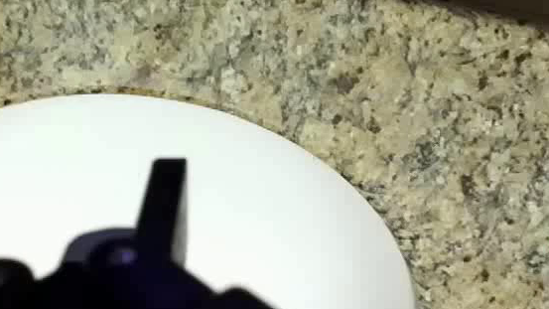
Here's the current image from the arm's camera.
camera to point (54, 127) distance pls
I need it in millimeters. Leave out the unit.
468
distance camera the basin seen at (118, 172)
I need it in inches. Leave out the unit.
18.9
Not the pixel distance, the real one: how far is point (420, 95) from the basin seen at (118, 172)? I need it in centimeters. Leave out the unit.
20.8
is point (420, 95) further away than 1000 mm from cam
Nope.
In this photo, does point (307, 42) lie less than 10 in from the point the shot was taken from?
Nope.
